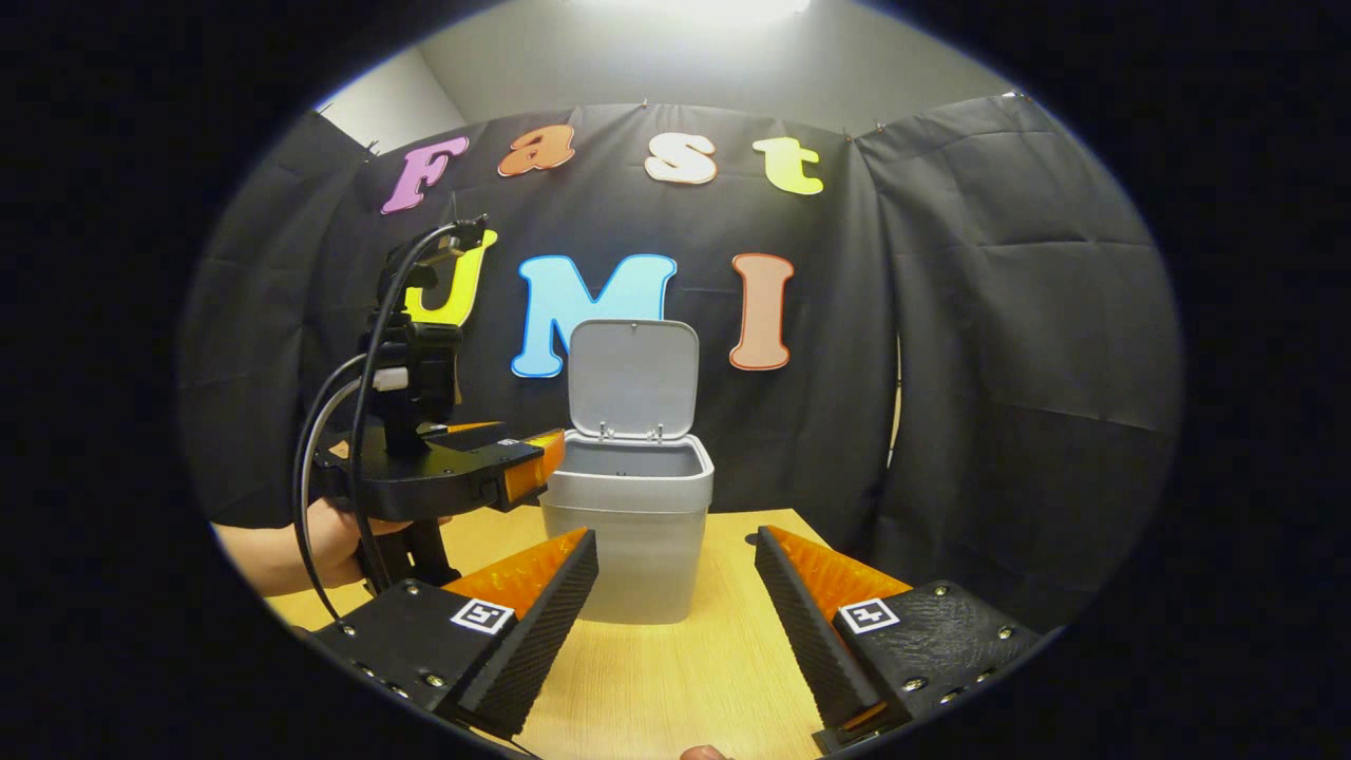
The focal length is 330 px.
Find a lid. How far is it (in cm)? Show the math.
Location: (630, 355)
Opposite edges: (568, 377), (696, 381)
Span in pixels = √((696 − 568)² + (381 − 377)²) = 128 px
Physical span ≈ 18.8 cm
Depth = focal length × physical span ÷ span in pixels = 330 × 18.8 ÷ 128 = 48.5 cm
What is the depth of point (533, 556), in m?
0.11
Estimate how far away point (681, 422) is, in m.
0.50
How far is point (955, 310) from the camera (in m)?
0.51
